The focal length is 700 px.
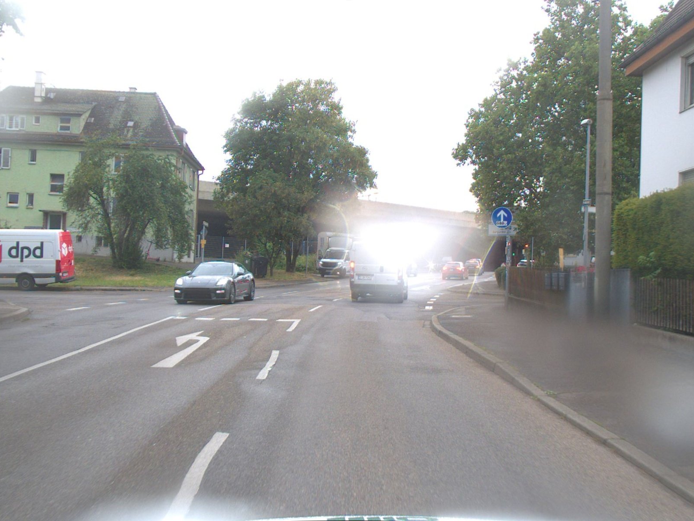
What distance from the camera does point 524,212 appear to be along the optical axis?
3829cm

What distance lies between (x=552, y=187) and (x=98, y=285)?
24.3 metres

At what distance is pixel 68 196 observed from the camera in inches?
1875

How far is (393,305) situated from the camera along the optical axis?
1004 inches

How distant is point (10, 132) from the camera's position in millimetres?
48214

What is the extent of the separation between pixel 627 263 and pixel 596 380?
15.2ft

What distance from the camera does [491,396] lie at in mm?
8317

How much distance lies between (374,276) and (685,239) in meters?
16.2

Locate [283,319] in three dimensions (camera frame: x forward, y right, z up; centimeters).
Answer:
(1840, -166, -148)

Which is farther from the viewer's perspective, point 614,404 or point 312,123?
point 312,123

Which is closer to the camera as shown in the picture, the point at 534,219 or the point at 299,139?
the point at 534,219

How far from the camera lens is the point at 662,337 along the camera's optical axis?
11.4 m

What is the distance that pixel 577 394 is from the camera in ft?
26.5

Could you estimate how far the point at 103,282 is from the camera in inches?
1484

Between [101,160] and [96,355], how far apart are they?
103 feet

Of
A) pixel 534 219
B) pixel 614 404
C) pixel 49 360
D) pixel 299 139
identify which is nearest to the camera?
pixel 614 404

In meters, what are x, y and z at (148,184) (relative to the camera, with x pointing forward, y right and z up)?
(39.49, -11.22, 4.08)

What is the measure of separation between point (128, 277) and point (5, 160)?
49.3 feet

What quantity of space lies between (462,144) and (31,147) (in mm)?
29097

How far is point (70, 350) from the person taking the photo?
12145mm

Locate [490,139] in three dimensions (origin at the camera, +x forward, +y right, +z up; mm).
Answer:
(40256, 8269, 6635)

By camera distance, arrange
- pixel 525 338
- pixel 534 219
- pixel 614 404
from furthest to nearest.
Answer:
pixel 534 219, pixel 525 338, pixel 614 404

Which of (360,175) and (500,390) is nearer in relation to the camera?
(500,390)
